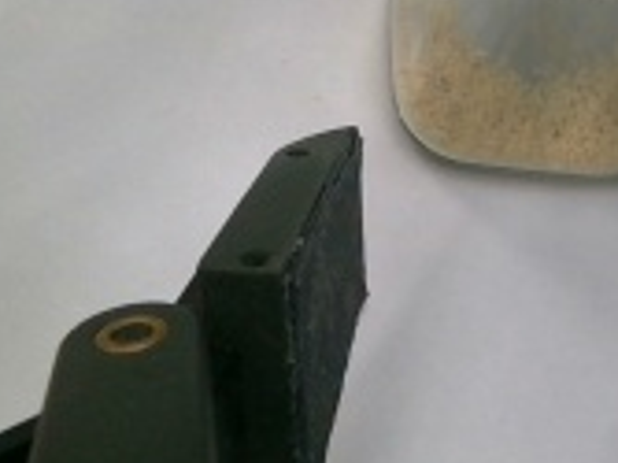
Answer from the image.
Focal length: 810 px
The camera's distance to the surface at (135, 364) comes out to 2.8 inches.
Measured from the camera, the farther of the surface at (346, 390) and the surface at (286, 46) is the surface at (286, 46).
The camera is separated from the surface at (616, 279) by 6.7 inches.
